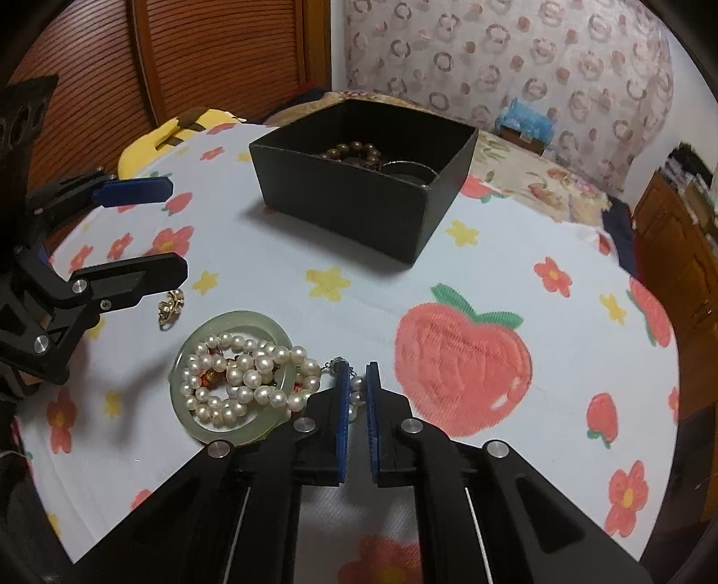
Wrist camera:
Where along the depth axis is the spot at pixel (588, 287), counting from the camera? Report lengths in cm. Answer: 16.1 centimetres.
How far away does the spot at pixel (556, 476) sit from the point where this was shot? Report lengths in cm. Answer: 9.5 centimetres.
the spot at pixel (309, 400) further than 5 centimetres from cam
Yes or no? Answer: Yes.
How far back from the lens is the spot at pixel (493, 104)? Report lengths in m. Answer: 1.327 metres.
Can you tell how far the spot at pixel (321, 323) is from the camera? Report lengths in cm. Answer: 14.7 centimetres.
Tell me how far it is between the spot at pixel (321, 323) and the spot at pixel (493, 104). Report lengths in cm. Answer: 200.9 centimetres.
